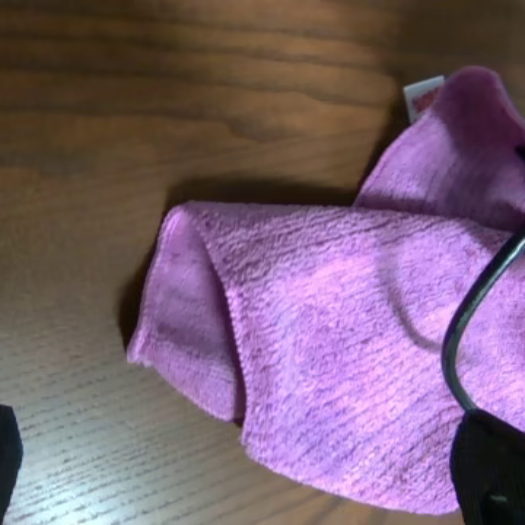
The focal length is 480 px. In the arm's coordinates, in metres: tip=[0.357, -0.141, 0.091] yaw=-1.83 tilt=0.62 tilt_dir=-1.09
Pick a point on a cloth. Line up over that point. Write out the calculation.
Cloth: at (304, 296)
Where the gripper would land: (104, 335)
Gap right in the image ≈ 0.069 m
Gap up in the image ≈ 0.016 m
Image right, in the arm's axes = (cos(yaw), sin(yaw)) = (cos(-1.83), sin(-1.83)) = (-0.256, -0.967)
Image up, in the arm's axes = (-sin(yaw), cos(yaw)) = (0.967, -0.256)
Move = gap right × image right + gap up × image up = 0.069 × (-0.256, -0.967) + 0.016 × (0.967, -0.256) = (-0.002, -0.071) m
Goal = tip + move = (0.357, -0.141) + (-0.002, -0.071) = (0.355, -0.212) m
Length of the move = √((-0.002)² + (-0.071)²) = 0.071 m
Lined up before moving (within 0.02 m)? 0.071 ≥ 0.02, so no
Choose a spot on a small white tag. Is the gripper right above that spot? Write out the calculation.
Small white tag: at (420, 92)
Where the gripper would land: (104, 335)
Gap right in the image ≈ 0.163 m
Gap up in the image ≈ 0.117 m
Image right, in the arm's axes = (cos(yaw), sin(yaw)) = (cos(-1.83), sin(-1.83)) = (-0.256, -0.967)
Image up, in the arm's axes = (-sin(yaw), cos(yaw)) = (0.967, -0.256)
Move = gap right × image right + gap up × image up = 0.163 × (-0.256, -0.967) + 0.117 × (0.967, -0.256) = (0.071, -0.188) m
Goal = tip + move = (0.357, -0.141) + (0.071, -0.188) = (0.428, -0.329) m
Length of the move = √(0.071² + (-0.188)²) = 0.201 m
Lined up (within 0.02 m)? 0.201 ≥ 0.02, so no
